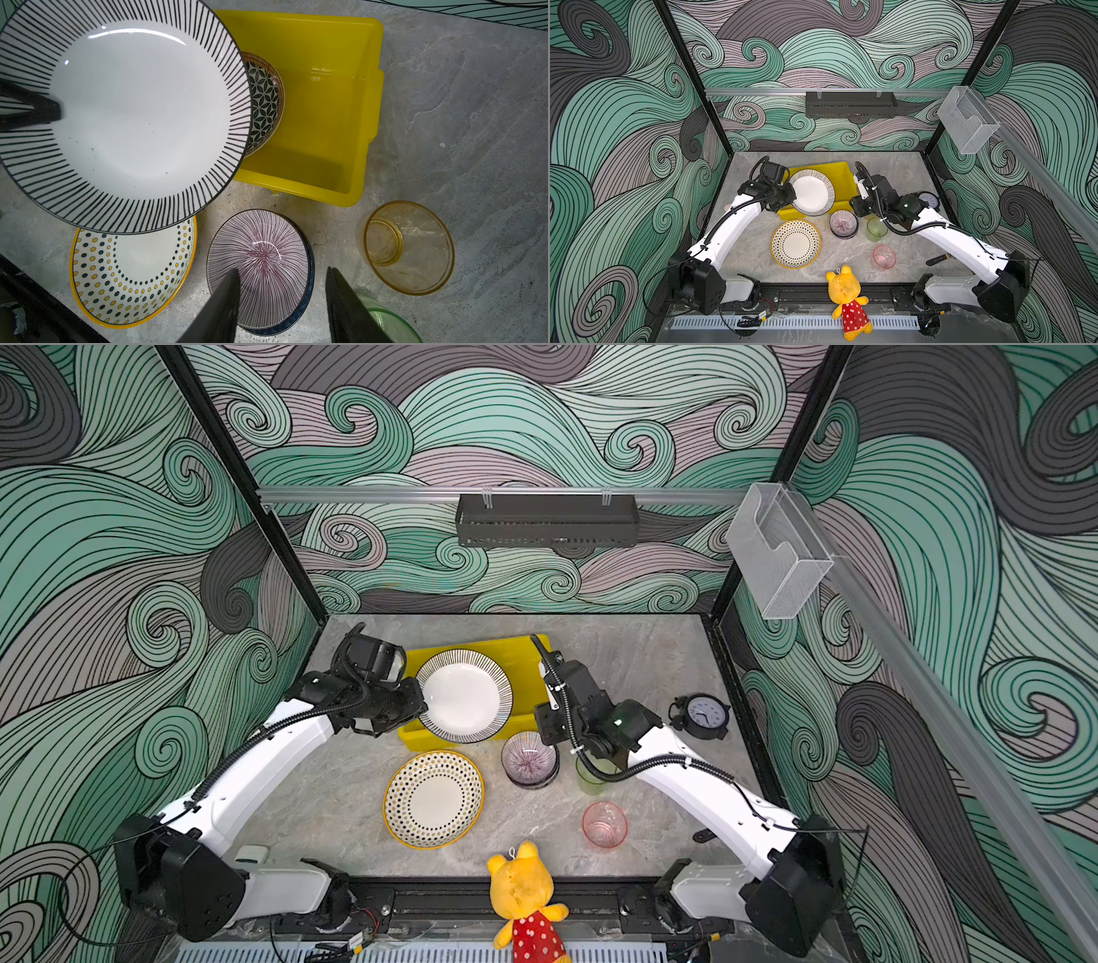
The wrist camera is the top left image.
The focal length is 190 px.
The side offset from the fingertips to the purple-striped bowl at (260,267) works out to 25 mm to the left.
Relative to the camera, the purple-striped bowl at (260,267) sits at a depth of 250 mm.
